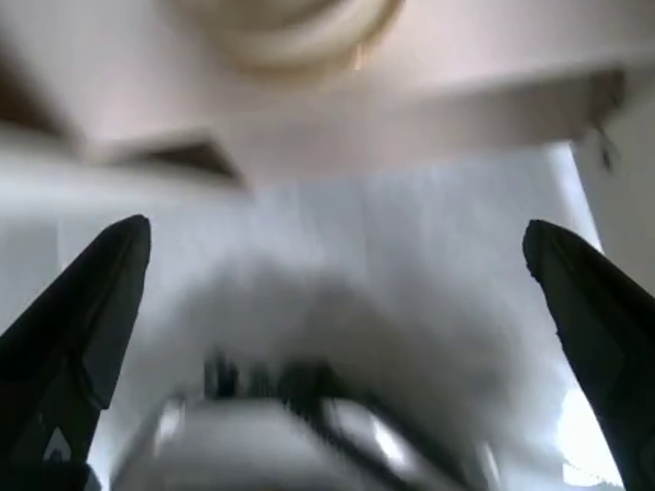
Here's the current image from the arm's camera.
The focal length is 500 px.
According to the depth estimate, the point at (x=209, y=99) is 13.2 inches from the camera.
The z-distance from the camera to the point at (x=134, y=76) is 13.8 inches.
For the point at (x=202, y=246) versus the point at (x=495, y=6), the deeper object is the point at (x=202, y=246).
